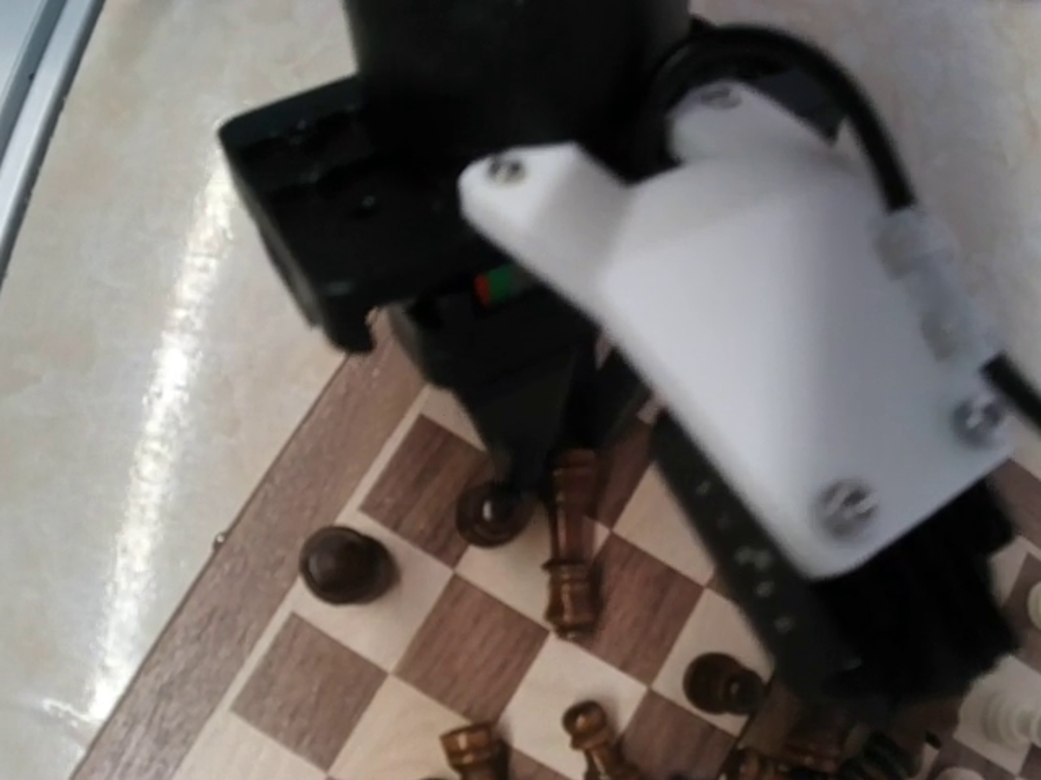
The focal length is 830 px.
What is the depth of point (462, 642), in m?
0.21
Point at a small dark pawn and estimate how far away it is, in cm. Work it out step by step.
Location: (345, 567)
Edge pixels: (348, 528), (348, 603)
Span in pixels = 603 - 528 = 75 px
True span ≈ 1.5 cm
Distance from the camera = focal length · true span / span in pixels = 830 · 1.5 / 75 = 16.6 cm
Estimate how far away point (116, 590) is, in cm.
22.4
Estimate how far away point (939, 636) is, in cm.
9.0
